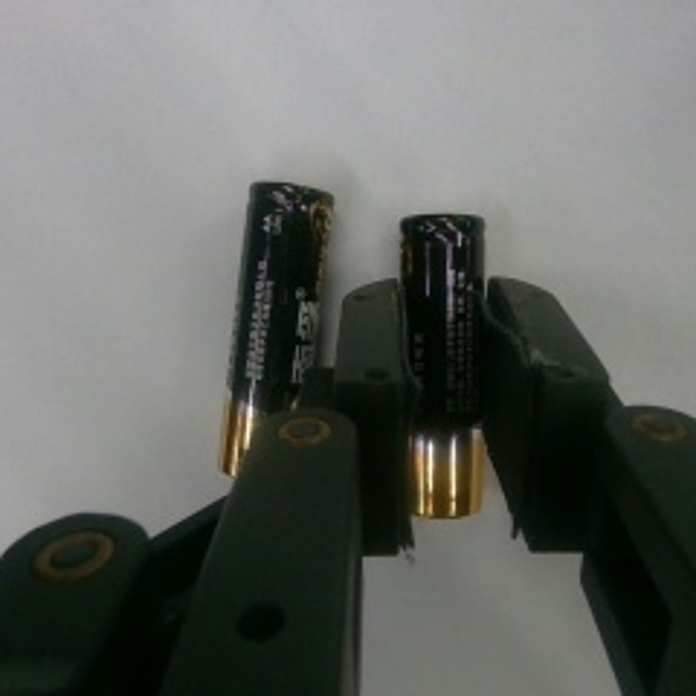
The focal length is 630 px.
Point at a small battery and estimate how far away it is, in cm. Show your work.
Pixel: (288, 227)
Endpoints: (236, 325), (316, 335)
Span in pixels = sqrt((316 - 236)**2 + (335 - 325)**2) = 81 px
Physical span ~ 1.3 cm
Distance from the camera = focal length * physical span / span in pixels = 630 * 1.3 / 81 = 10.1 cm
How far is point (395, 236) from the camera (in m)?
0.111
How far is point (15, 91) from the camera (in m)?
0.114
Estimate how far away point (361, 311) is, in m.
0.092
